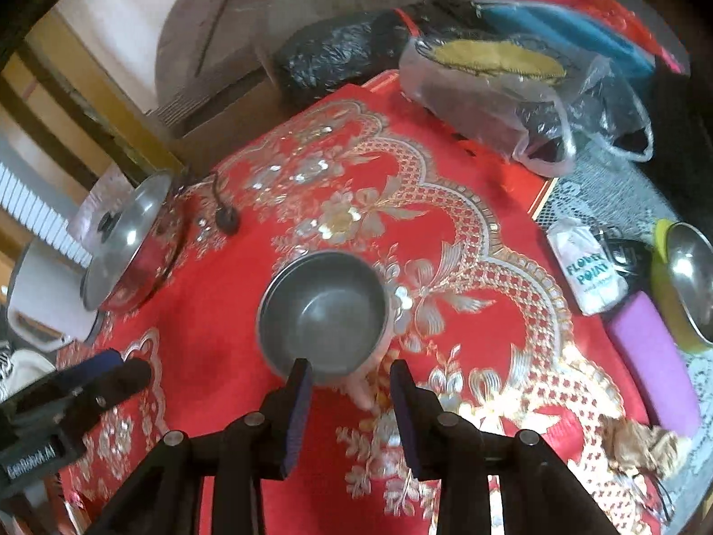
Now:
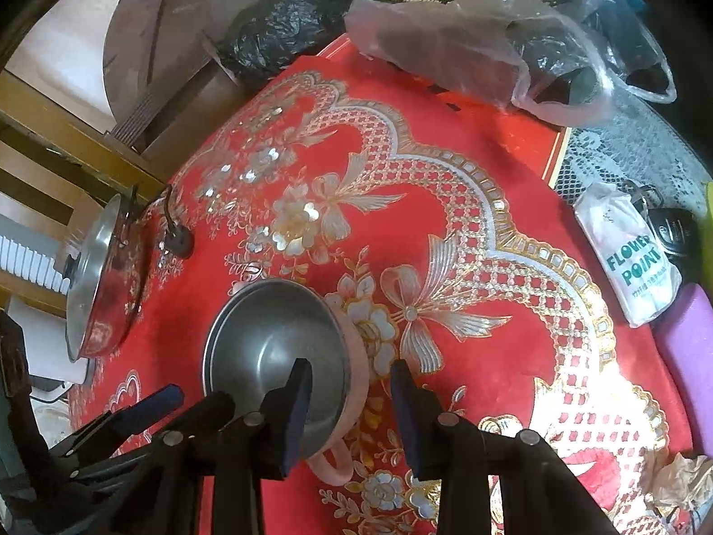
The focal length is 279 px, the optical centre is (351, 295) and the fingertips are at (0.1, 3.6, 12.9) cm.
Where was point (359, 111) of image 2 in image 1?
[397, 144]
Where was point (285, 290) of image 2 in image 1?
[339, 259]
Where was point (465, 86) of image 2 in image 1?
[481, 139]
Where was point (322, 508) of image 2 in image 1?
[334, 448]
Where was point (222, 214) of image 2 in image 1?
[272, 204]
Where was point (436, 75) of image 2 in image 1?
[461, 127]
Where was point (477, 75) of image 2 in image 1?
[491, 132]
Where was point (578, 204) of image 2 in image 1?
[550, 230]
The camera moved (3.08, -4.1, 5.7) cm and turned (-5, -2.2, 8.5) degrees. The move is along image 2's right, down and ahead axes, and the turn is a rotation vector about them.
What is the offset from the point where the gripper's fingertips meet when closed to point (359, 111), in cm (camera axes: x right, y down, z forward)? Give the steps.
Same point in image 1: (397, 144)
Lens distortion: too large to triangulate
Depth by eye ≈ 21.9 cm
Right of the camera ≈ 0.8 cm
Down from the camera ≈ -17.2 cm
From the fingertips = (right, down, depth) − fingertips = (0.8, -17.2, 21.9) − (0.1, 3.6, 12.9) = (0.7, -20.8, 9.0) cm
Between the fingers? no
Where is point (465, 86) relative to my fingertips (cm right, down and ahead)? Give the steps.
Same point in image 1: (481, 139)
Lens distortion: too large to triangulate
Depth by eye ≈ 16.7 cm
Right of the camera ≈ 9.4 cm
Down from the camera ≈ -17.1 cm
From the fingertips = (right, down, depth) − fingertips = (9.4, -17.1, 16.7) − (0.1, 3.6, 12.9) = (9.3, -20.7, 3.8) cm
Between the fingers? no
